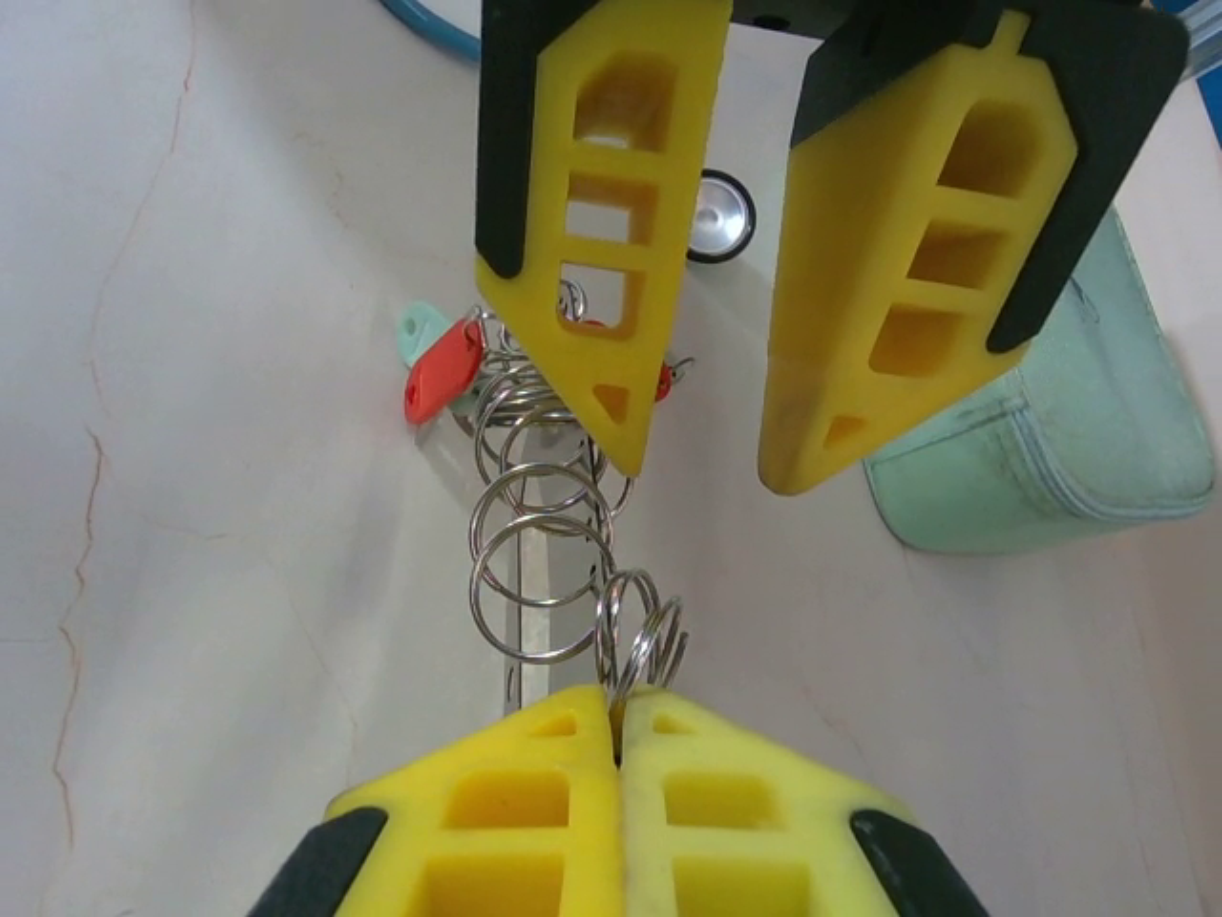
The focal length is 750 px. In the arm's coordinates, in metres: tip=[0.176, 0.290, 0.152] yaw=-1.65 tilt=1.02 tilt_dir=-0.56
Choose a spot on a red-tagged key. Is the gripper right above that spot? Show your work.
Red-tagged key: pixel (443, 373)
Going straight down, the gripper lands at: (295, 744)
Gap right in the image ≈ 0.017 m
Gap up in the image ≈ 0.103 m
Image right, in the arm's axes = (cos(yaw), sin(yaw)) = (cos(-1.65), sin(-1.65)) = (-0.079, -0.997)
Image up, in the arm's axes = (-sin(yaw), cos(yaw)) = (0.997, -0.079)
Move = gap right * image right + gap up * image up = 0.017 * (-0.079, -0.997) + 0.103 * (0.997, -0.079) = (0.101, -0.025) m
Target = tip + move = (0.176, 0.290) + (0.101, -0.025) = (0.277, 0.265) m
Length of the move = sqrt(0.101^2 + (-0.025)^2) = 0.104 m
Lined up (within 0.02 m)? 0.104 >= 0.02, so no
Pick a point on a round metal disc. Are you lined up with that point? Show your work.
Round metal disc: pixel (722, 228)
Going straight down, the gripper lands at: (295, 744)
Gap right in the image ≈ 0.153 m
Gap up in the image ≈ 0.231 m
Image right, in the arm's axes = (cos(yaw), sin(yaw)) = (cos(-1.65), sin(-1.65)) = (-0.079, -0.997)
Image up, in the arm's axes = (-sin(yaw), cos(yaw)) = (0.997, -0.079)
Move = gap right * image right + gap up * image up = 0.153 * (-0.079, -0.997) + 0.231 * (0.997, -0.079) = (0.218, -0.171) m
Target = tip + move = (0.176, 0.290) + (0.218, -0.171) = (0.394, 0.119) m
Length of the move = sqrt(0.218^2 + (-0.171)^2) = 0.277 m
Lined up (within 0.02 m)? 0.277 >= 0.02, so no
